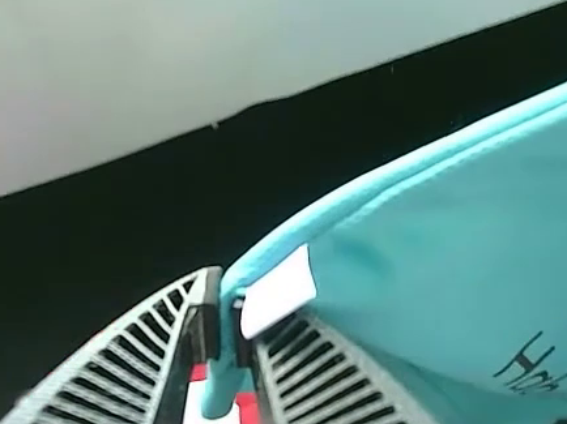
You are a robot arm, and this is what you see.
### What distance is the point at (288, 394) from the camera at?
The depth is 9.6 cm.

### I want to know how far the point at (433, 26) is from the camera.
Estimated at 54.7 cm.

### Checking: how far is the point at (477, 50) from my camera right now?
Estimated at 58.5 cm.

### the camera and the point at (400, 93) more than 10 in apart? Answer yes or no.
Yes.

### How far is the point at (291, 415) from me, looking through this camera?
Close to 9.1 cm.

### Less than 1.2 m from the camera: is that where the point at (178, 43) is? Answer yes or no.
Yes.

